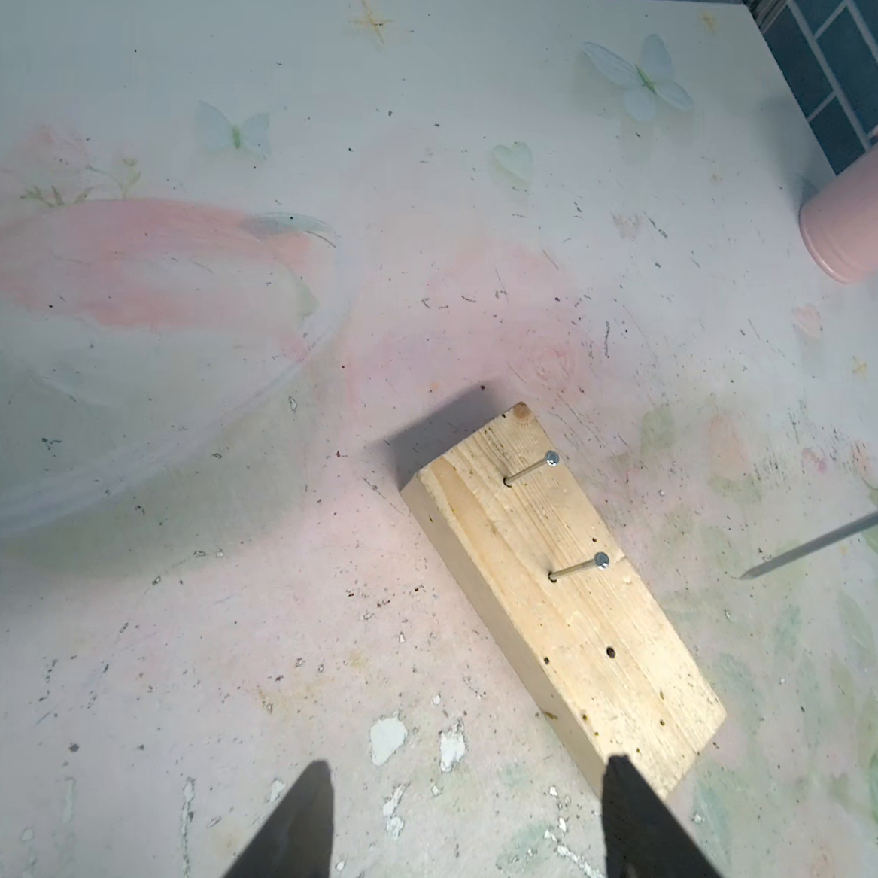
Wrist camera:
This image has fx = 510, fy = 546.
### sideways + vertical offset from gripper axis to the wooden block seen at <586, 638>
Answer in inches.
right by 2.4 inches, down by 3.9 inches

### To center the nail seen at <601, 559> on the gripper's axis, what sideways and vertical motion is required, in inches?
right by 2.7 inches, down by 2.5 inches

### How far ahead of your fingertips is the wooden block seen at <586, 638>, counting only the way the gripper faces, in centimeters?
13.8 centimeters

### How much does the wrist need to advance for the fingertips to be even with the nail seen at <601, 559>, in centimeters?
15.3 centimeters

